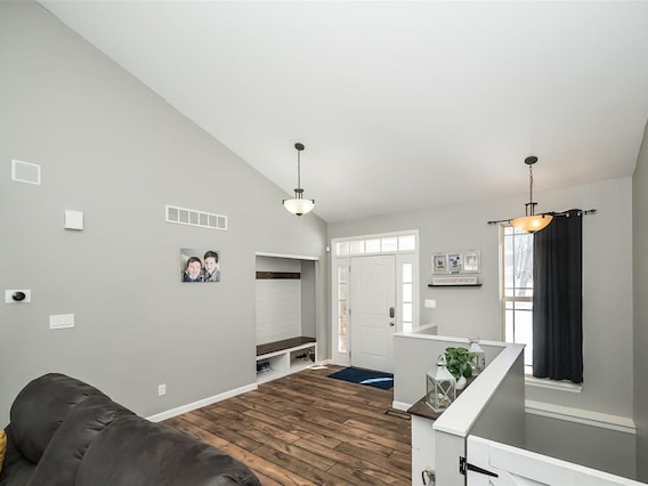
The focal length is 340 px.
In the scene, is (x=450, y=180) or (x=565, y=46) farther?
(x=450, y=180)

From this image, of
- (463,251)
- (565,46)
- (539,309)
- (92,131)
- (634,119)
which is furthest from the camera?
(463,251)

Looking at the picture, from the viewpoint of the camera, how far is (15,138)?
2.93m

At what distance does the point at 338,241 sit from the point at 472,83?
150 inches

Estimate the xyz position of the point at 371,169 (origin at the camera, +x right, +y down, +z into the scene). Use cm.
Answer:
(63, -97, 444)

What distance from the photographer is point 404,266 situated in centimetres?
544

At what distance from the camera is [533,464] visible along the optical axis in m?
1.26

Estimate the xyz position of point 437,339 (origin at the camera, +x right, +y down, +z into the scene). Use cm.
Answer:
(127, 107, 376)

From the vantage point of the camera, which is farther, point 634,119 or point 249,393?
point 249,393

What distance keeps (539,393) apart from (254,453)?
3.43m

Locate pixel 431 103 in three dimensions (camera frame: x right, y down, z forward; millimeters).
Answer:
(1004, -1297, 3128)

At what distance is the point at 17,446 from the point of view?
1855 millimetres

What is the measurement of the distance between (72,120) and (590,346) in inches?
236

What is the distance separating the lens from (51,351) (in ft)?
10.1

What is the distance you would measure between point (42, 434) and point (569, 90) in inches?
162

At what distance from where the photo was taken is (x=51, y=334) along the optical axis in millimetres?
3076

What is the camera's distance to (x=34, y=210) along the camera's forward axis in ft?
9.90

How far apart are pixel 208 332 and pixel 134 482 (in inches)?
131

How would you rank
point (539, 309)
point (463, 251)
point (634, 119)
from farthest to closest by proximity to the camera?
1. point (463, 251)
2. point (539, 309)
3. point (634, 119)

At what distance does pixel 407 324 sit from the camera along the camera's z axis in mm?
5363

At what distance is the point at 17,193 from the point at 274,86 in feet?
7.94

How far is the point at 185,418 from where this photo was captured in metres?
3.88

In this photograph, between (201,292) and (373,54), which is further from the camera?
(201,292)
